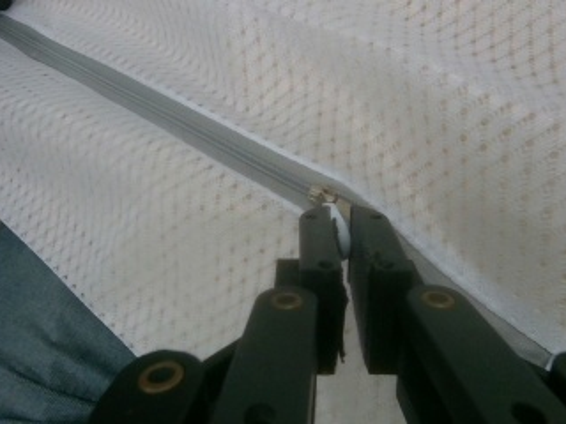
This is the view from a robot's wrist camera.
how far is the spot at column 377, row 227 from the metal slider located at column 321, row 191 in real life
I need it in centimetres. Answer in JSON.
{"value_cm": 6.1}
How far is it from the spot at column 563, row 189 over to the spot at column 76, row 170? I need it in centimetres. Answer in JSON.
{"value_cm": 21.3}
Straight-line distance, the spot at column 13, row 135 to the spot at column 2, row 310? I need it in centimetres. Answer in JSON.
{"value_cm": 12.8}
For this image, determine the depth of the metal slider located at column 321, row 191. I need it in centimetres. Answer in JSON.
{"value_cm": 15.4}
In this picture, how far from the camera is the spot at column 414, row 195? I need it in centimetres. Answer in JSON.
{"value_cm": 14.1}
